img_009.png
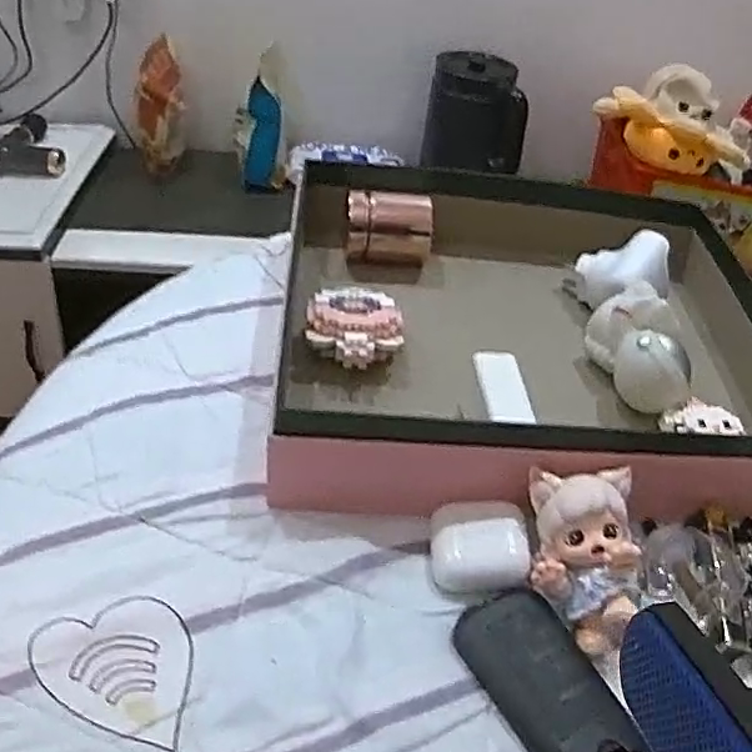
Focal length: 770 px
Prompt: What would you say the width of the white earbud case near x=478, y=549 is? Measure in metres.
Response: 0.043m

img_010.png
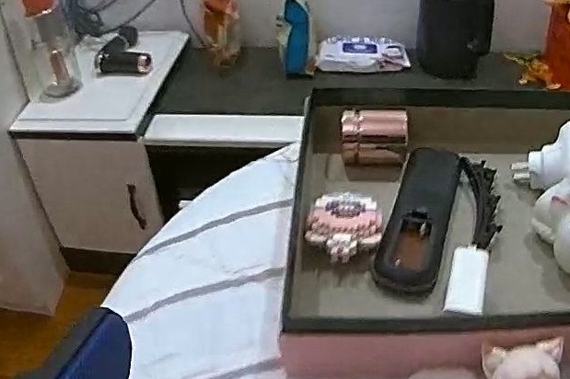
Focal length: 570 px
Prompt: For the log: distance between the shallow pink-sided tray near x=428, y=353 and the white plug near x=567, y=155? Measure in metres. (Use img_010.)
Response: 0.198m

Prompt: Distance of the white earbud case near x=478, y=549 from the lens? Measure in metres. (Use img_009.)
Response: 0.314m

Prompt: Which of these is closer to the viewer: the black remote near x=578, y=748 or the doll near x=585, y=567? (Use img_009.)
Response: the black remote

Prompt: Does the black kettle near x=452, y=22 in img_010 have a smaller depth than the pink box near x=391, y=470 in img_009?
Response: no

